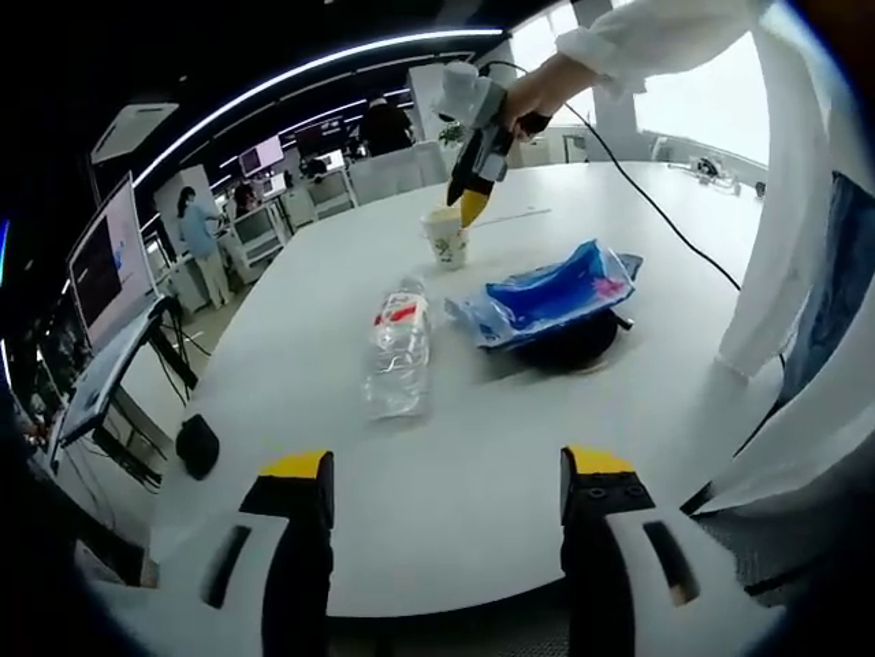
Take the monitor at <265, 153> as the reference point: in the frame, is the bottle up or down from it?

down

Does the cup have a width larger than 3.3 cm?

Yep.

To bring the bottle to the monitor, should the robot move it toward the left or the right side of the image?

left

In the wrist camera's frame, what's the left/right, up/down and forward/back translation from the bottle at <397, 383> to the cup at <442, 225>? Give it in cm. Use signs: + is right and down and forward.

[3.6, -19.0, 14.0]

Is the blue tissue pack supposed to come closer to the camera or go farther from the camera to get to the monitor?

farther

